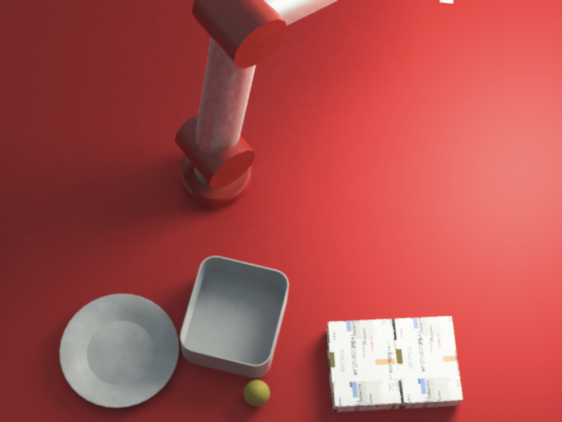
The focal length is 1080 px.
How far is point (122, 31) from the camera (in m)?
2.111
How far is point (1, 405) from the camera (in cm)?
178.9
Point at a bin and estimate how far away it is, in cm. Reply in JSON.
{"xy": [234, 316], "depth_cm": 186.7}
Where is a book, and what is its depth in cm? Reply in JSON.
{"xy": [393, 363], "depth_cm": 180.8}
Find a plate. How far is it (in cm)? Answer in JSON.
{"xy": [119, 350], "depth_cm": 183.2}
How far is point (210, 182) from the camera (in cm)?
184.4
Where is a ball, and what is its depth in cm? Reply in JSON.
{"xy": [256, 393], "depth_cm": 177.1}
